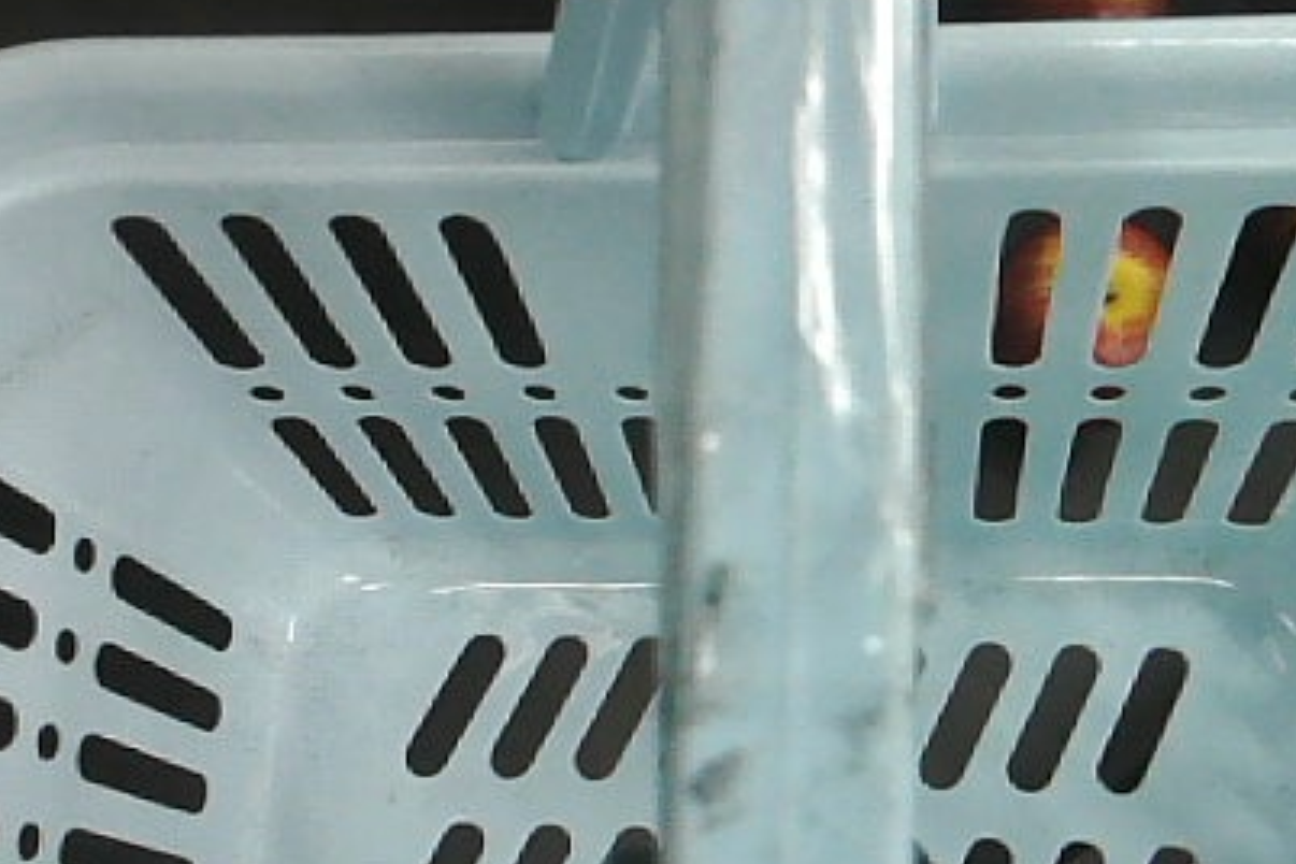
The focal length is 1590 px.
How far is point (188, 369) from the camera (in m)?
0.275
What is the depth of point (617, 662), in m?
0.338
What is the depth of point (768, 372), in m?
0.086
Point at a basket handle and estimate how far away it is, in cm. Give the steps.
Pixel: (794, 11)
Opposite edges: (664, 619), (912, 624)
Apparent size = sqrt((912 - 664)**2 + (624 - 619)**2) = 248 px
True size ~ 1.3 cm
Distance = focal length * true size / apparent size = 1590 * 1.3 / 248 = 8.3 cm
